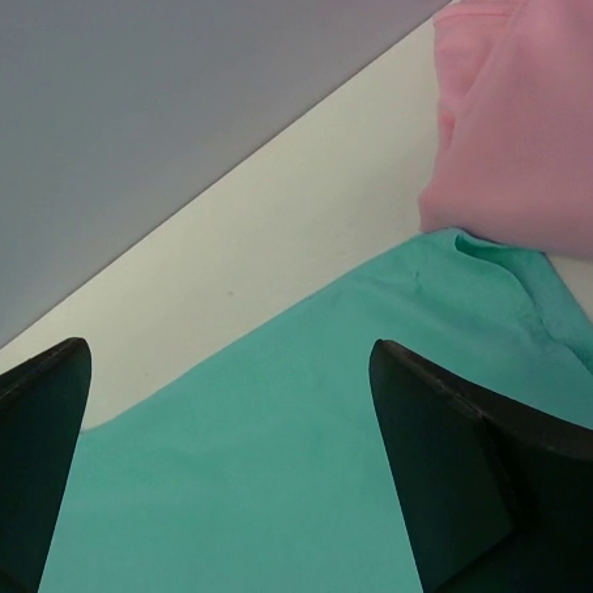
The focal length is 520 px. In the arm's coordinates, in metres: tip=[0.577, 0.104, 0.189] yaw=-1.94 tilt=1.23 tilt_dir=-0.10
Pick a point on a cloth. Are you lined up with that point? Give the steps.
Cloth: pixel (544, 56)
Where the gripper would land if lowered vertically: (417, 379)
Error right in the picture ~ 0.087 m
Error up in the picture ~ 0.150 m
Picture right, in the arm's axes = (cos(yaw), sin(yaw)) = (cos(-1.94), sin(-1.94)) = (-0.361, -0.933)
Picture up, in the arm's axes = (-sin(yaw), cos(yaw)) = (0.933, -0.361)
Move = error right * picture right + error up * picture up = 0.087 * (-0.361, -0.933) + 0.150 * (0.933, -0.361) = (0.109, -0.135) m
Target = tip + move = (0.577, 0.104) + (0.109, -0.135) = (0.686, -0.031) m
Distance to move = sqrt(0.109**2 + (-0.135)**2) = 0.174 m
Lined up (within 0.02 m)? 0.174 >= 0.02, so no
